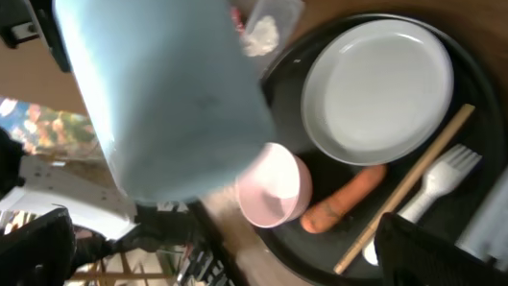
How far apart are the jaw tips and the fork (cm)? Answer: About 31.5 cm.
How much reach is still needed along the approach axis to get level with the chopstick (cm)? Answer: About 21.2 cm.
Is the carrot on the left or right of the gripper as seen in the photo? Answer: Right.
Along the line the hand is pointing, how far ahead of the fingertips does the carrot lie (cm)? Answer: About 22.6 cm.
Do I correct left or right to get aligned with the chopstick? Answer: Right.
